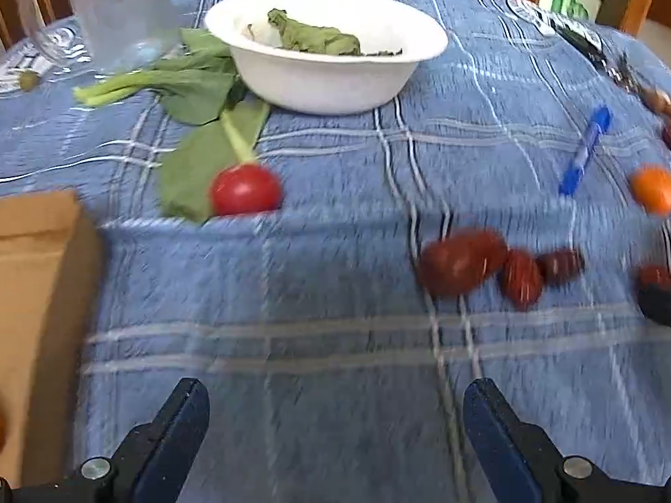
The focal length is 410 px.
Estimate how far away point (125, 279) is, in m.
0.18
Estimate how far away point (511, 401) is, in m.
0.15
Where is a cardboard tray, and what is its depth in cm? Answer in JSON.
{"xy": [29, 267], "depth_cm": 17.8}
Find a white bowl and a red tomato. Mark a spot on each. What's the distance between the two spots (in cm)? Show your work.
White bowl: pixel (296, 81), depth ≈ 20.8 cm
Red tomato: pixel (240, 189), depth ≈ 18.0 cm
Offset across the image ≈ 7.1 cm
Depth offset = 20.8 - 18.0 = 2.8 cm
Distance = sqrt(offset across the image^2 + depth offset^2) = sqrt(7.1^2 + 2.8^2) = 7.6 cm
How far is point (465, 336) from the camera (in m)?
0.17
